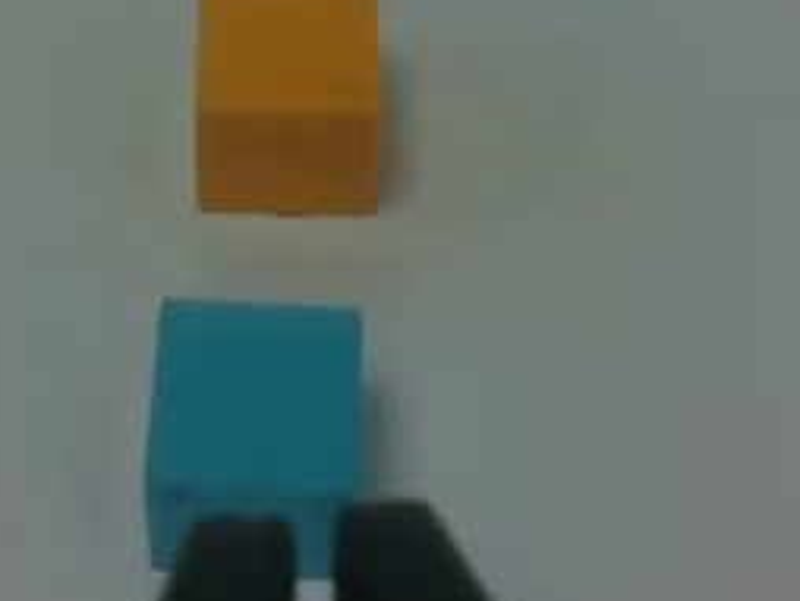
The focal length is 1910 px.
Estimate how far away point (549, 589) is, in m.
0.386
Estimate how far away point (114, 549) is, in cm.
39.1
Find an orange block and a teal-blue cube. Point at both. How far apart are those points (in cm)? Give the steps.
Orange block: at (285, 39), depth ≈ 42.6 cm
Teal-blue cube: at (259, 420), depth ≈ 36.9 cm
Difference across the image ≈ 7.6 cm
Depth difference = 42.6 − 36.9 = 5.7 cm
Straight-line distance = √(difference across the image² + depth difference²) = √(7.6² + 5.7²) = 9.5 cm
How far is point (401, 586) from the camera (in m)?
0.103
